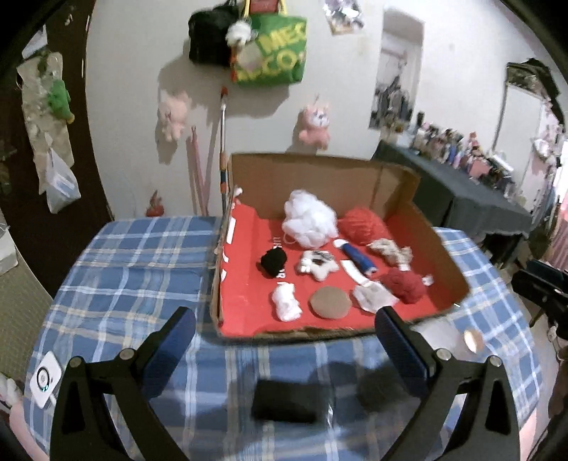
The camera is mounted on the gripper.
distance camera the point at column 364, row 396 18.2 centimeters
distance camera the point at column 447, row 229 47.7 centimeters
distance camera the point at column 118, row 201 119.1 centimeters
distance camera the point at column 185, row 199 127.1 centimeters
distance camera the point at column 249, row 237 35.0 centimeters
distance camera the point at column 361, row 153 117.8 centimeters
